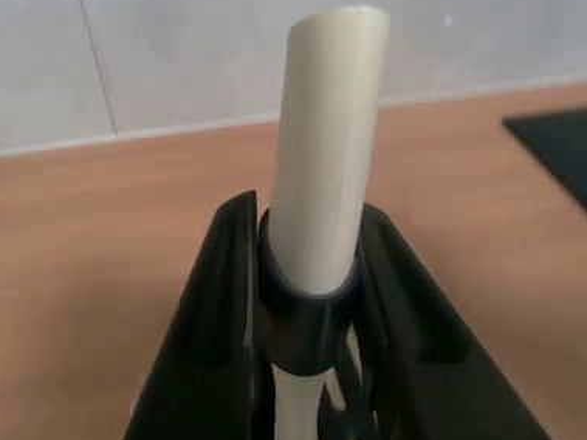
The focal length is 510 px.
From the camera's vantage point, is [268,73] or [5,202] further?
[268,73]

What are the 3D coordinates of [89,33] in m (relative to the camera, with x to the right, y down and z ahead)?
(-0.236, -0.215, 0.571)

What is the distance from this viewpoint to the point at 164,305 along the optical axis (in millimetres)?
450

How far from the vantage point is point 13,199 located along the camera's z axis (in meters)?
0.54

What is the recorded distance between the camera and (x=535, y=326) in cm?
47.0

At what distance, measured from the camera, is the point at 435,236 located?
54.6 centimetres

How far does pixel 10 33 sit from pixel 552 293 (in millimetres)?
635

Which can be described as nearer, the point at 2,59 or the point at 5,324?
the point at 5,324

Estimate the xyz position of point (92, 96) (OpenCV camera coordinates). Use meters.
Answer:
(-0.256, -0.156, 0.626)

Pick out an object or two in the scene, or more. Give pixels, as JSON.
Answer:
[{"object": "knife", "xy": [330, 137]}]

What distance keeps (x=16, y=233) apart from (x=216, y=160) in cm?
23.7

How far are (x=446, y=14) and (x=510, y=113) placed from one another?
0.17m

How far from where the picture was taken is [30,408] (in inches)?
14.63

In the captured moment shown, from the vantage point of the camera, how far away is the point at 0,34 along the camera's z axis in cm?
54.6

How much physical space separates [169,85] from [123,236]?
231 mm

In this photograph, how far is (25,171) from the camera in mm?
575

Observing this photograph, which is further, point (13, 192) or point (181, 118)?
point (181, 118)

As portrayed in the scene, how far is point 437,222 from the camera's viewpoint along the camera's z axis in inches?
22.16
